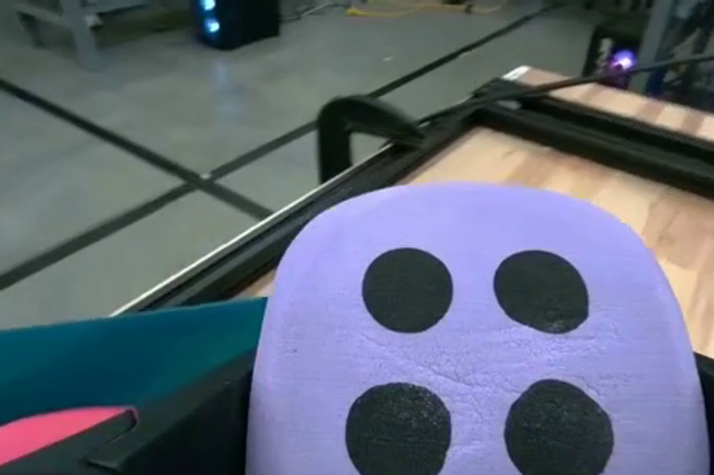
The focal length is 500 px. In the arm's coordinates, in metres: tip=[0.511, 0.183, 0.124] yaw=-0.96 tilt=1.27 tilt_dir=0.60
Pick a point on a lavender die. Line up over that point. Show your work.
Lavender die: at (468, 372)
Going straight down, the gripper lands at: (472, 371)
Gap right in the image ≈ -0.004 m
Gap up in the image ≈ -0.018 m
Image right, in the arm's axes = (cos(yaw), sin(yaw)) = (cos(-0.96), sin(-0.96)) = (0.574, -0.819)
Image up, in the arm's axes = (-sin(yaw), cos(yaw)) = (0.819, 0.574)
Move = gap right × image right + gap up × image up = -0.004 × (0.574, -0.819) + (-0.018) × (0.819, 0.574) = (-0.017, -0.007) m
Target = tip + move = (0.511, 0.183) + (-0.017, -0.007) = (0.494, 0.176) m
Length of the move = √((-0.017)² + (-0.007)²) = 0.018 m
Already lined up (within 0.02 m)? 0.018 < 0.02, so yes
